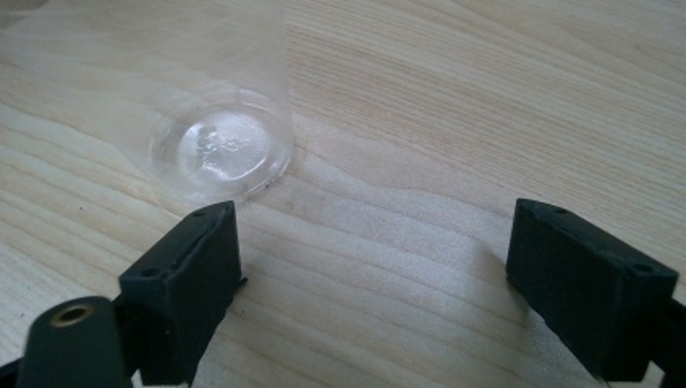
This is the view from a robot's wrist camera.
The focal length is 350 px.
[INFO] camera depth of the surface at (494, 244) (cm): 11
[INFO] nearest to cam (the surface at (395, 335)|the surface at (267, 196)): surface at (395, 335)
[INFO] camera depth of the surface at (196, 83) (cm): 14
[INFO] the surface at (453, 199) camera depth (cm): 11
[INFO] Euclidean the surface at (376, 346)–the surface at (196, 83) (cm): 12
[INFO] est. distance the surface at (222, 322) to the surface at (395, 335) (cm): 5
